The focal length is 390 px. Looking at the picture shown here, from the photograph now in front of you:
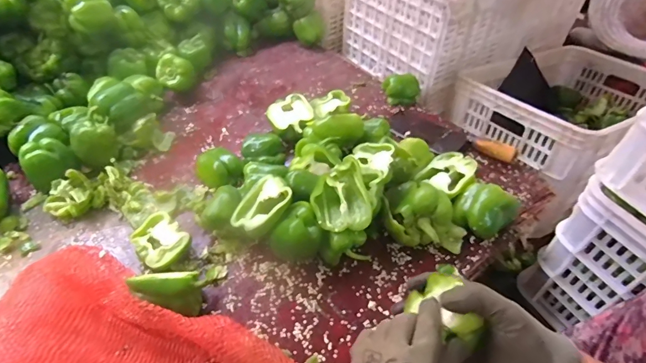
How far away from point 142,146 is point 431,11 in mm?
686

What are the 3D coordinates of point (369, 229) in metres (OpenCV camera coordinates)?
(0.078, 0.085, 0.661)

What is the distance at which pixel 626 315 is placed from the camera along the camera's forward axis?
46.9cm

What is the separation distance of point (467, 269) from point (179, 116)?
0.679 m

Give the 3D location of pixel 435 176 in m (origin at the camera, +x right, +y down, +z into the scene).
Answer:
(0.201, -0.006, 0.715)

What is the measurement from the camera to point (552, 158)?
82.2cm

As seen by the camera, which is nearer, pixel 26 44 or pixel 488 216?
pixel 488 216

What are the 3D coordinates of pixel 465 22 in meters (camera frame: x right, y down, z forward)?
(0.310, -0.347, 0.900)

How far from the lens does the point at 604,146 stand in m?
0.785

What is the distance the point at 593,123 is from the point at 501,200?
678 millimetres

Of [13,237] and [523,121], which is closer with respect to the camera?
[13,237]

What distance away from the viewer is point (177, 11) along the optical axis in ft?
3.156

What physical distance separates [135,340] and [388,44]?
2.875ft

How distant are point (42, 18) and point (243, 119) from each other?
1.587 ft

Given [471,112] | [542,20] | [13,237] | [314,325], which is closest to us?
[314,325]

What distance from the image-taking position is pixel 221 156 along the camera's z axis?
2.370 feet

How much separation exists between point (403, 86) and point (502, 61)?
0.325 meters

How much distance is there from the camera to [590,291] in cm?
64.1

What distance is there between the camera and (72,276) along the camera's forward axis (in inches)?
19.10

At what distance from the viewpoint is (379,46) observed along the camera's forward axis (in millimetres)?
1048

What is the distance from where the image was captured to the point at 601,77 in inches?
45.36

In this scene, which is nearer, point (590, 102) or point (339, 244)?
point (339, 244)

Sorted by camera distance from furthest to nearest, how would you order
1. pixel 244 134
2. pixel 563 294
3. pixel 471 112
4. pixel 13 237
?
pixel 471 112 > pixel 244 134 > pixel 563 294 > pixel 13 237
